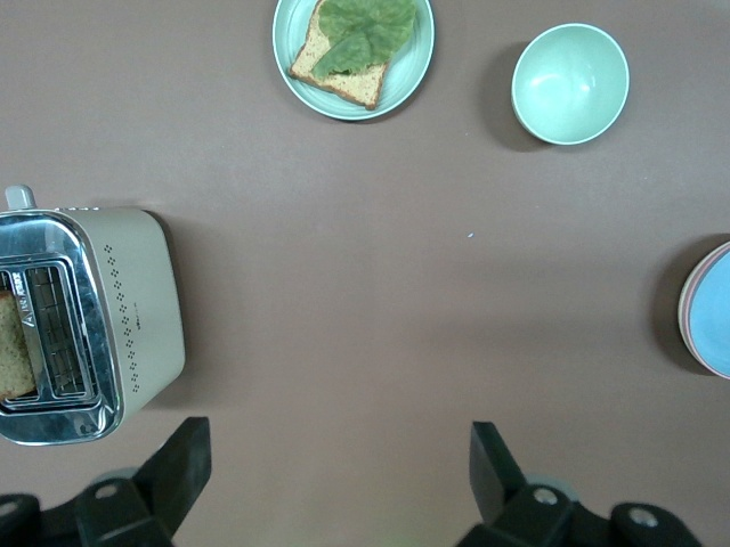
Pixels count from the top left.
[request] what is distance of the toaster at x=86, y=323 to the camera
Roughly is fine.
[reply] From the lens, the toaster at x=86, y=323 is about 45 cm away.
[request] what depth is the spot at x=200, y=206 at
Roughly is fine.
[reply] The spot at x=200, y=206 is at a depth of 60 cm.
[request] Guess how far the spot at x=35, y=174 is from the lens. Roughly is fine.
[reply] In camera coordinates, the spot at x=35, y=174 has a depth of 60 cm.
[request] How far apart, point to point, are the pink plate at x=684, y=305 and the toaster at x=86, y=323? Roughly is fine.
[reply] As the crow flies, the pink plate at x=684, y=305 to the toaster at x=86, y=323 is 71 cm.
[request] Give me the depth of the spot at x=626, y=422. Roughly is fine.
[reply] The z-distance from the camera to the spot at x=626, y=422 is 63 cm.
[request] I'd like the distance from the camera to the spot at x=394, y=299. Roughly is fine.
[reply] The range from the camera to the spot at x=394, y=299 is 61 cm.
